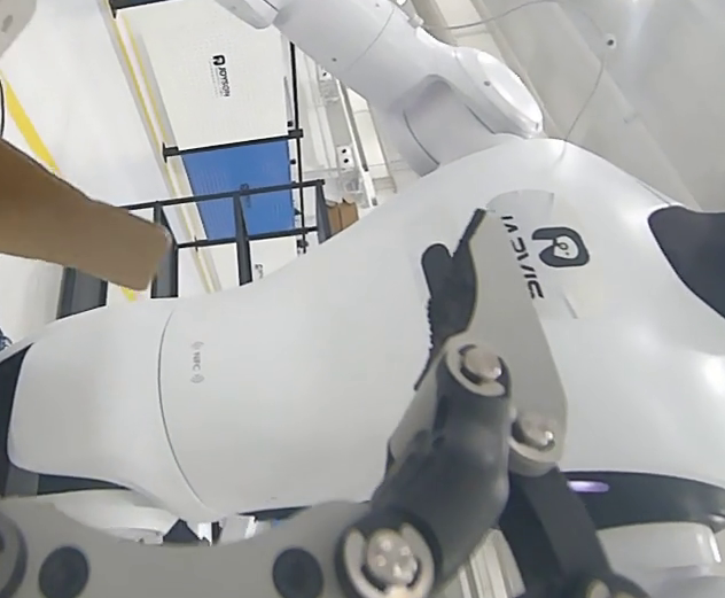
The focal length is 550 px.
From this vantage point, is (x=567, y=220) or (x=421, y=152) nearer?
(x=567, y=220)

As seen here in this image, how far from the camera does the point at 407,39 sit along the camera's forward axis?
51.8 centimetres

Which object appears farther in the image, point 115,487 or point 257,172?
point 257,172

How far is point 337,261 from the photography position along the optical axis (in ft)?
1.654

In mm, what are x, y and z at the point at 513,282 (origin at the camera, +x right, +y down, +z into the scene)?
(27, -4, 115)

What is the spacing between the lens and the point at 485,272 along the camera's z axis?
0.114 m

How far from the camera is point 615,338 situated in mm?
404

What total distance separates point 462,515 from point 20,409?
0.575m

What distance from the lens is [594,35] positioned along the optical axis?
14.806ft

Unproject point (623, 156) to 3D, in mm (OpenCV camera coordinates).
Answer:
(1919, -1079, 4645)

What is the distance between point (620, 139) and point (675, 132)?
42.6 cm

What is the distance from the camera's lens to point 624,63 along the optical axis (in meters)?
4.372

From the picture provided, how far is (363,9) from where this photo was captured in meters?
0.479

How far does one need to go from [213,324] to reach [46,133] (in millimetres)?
1891

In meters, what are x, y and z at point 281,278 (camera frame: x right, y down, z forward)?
(-0.074, -0.018, 0.532)

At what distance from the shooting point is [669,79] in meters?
4.117

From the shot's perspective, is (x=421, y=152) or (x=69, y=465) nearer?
(x=69, y=465)

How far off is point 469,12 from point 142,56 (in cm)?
349.6

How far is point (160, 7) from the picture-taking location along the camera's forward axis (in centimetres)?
298.1

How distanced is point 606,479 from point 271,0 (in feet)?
1.360

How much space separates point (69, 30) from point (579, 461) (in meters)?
2.738

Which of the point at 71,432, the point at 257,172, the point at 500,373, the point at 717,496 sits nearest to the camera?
the point at 500,373

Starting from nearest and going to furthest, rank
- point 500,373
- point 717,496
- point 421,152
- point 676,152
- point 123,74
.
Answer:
point 500,373 < point 717,496 < point 421,152 < point 123,74 < point 676,152
